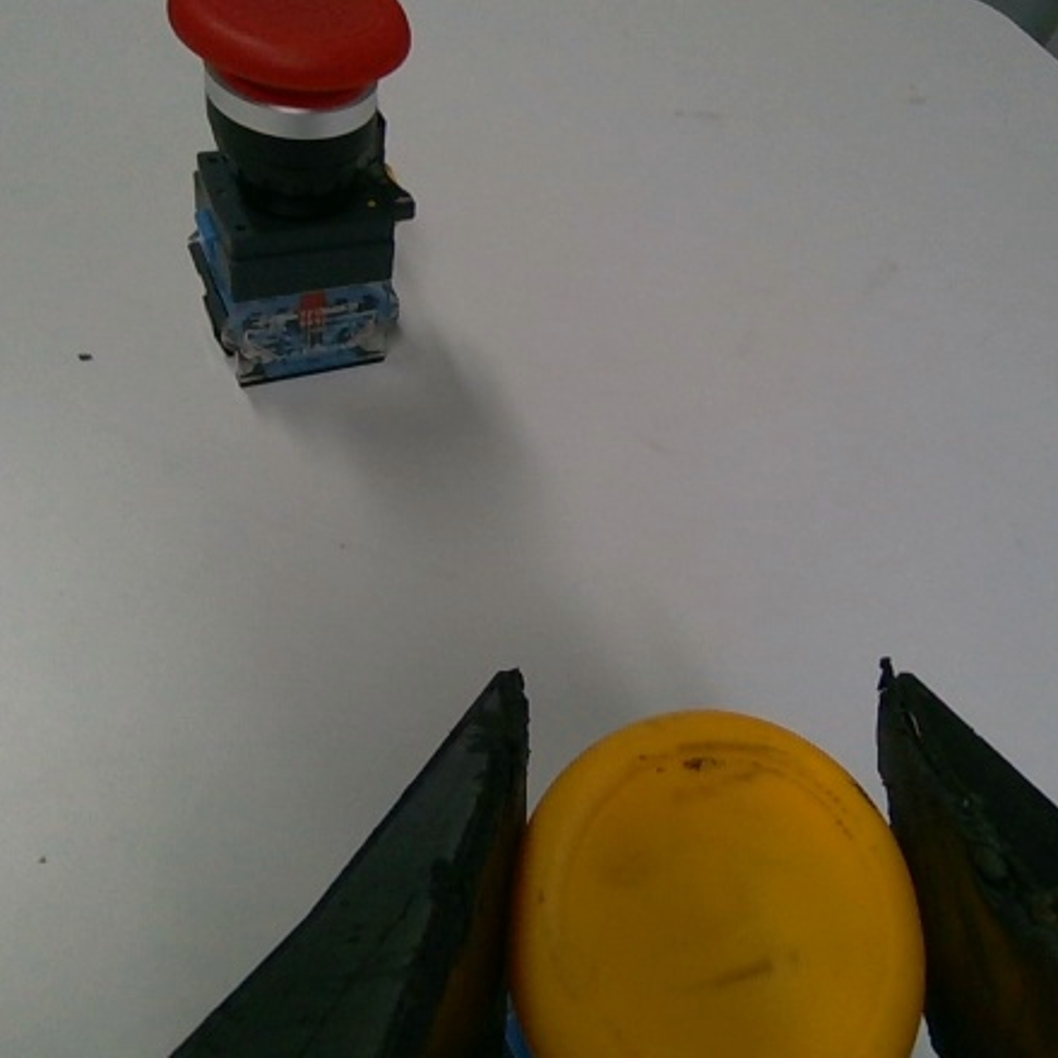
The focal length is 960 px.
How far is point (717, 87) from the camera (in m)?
0.327
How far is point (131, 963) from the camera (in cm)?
13.7
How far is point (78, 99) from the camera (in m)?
0.239
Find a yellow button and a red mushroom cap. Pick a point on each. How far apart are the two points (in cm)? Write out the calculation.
Yellow button: at (717, 900), depth ≈ 7.7 cm
Red mushroom cap: at (289, 20), depth ≈ 15.3 cm
Offset across the image ≈ 12.4 cm
Depth offset = 15.3 - 7.7 = 7.6 cm
Total distance = √(offset across the image² + depth offset²) = √(12.4² + 7.6²) = 14.5 cm
